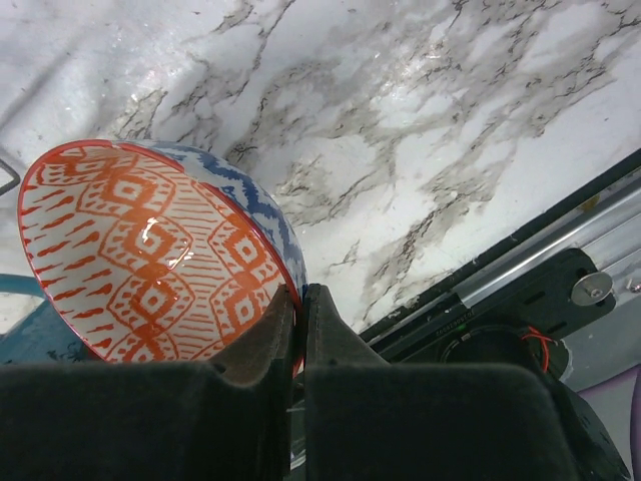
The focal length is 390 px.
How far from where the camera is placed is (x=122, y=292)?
0.590ft

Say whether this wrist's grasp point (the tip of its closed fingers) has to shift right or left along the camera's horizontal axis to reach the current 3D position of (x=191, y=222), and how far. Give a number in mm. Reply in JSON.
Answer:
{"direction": "left", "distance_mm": 54}

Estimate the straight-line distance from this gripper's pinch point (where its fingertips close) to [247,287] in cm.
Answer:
4.6

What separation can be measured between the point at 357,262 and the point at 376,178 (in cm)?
6.0

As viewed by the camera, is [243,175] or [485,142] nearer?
[243,175]

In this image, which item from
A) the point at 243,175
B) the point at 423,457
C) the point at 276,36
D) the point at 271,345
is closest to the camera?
the point at 423,457

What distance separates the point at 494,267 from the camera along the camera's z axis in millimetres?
279

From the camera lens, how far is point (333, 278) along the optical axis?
0.273 m

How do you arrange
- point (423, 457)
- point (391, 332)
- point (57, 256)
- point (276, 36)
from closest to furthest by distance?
point (423, 457)
point (57, 256)
point (276, 36)
point (391, 332)

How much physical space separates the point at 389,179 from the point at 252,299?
11.0 centimetres

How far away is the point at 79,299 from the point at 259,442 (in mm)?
142

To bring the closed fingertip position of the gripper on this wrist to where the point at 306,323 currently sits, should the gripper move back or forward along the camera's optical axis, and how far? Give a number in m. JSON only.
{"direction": "back", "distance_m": 0.029}

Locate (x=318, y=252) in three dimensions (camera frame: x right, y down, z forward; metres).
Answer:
(-0.003, 0.006, 0.261)

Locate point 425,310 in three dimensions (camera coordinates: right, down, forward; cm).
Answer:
(7.7, 5.0, 29.6)

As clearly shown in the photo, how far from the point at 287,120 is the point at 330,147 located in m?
0.028

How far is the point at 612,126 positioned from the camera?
228 millimetres

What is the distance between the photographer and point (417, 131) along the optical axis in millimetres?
222

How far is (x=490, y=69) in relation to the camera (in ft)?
0.679

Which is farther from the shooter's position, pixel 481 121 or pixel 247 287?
pixel 481 121

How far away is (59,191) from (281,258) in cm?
9.4

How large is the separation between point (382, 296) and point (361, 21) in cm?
17.5

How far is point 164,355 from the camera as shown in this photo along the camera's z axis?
0.181 meters

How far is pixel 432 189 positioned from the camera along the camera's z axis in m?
0.242

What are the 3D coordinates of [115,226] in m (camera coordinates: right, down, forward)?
(-0.091, -0.007, 0.170)

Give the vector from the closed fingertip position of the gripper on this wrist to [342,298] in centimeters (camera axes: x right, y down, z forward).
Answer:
(1.9, 2.0, 13.3)

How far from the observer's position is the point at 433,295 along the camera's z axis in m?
0.288

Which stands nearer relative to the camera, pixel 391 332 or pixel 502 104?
pixel 502 104
